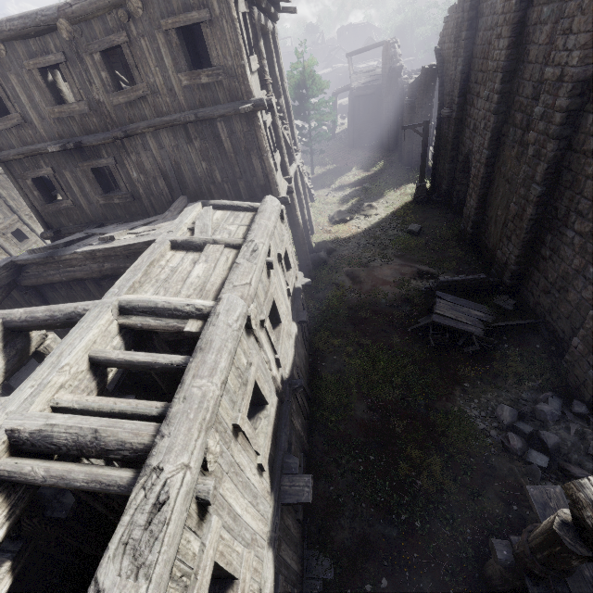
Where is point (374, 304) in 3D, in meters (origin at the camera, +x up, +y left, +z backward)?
(-0.34, -3.40, -12.86)

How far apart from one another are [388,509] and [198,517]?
18.8ft

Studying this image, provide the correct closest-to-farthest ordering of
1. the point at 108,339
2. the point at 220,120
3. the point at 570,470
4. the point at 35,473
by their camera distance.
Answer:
the point at 35,473
the point at 108,339
the point at 570,470
the point at 220,120

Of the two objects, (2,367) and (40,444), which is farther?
(2,367)

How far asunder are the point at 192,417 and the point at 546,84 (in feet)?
41.0

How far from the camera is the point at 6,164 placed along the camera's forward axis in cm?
1028

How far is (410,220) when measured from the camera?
18062mm

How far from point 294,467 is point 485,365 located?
7.77 meters

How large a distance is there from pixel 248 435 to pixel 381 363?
20.2ft

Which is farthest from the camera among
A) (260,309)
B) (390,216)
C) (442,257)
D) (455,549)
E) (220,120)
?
(390,216)

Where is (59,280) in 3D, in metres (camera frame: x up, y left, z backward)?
(0.43, 6.22, -7.79)

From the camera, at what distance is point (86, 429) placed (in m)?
3.29

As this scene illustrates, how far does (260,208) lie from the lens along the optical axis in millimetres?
7523

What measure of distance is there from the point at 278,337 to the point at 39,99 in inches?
413

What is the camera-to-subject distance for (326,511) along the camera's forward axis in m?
7.07

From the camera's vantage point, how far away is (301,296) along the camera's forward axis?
33.9 ft

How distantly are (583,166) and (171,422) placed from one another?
37.3 feet

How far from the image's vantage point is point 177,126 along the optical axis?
9094mm

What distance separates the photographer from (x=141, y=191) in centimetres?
1036

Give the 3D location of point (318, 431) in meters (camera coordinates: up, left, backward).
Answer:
(-3.89, -0.63, -8.55)

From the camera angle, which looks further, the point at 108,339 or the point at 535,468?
the point at 535,468

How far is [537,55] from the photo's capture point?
952 cm

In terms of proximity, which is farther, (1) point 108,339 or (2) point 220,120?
(2) point 220,120
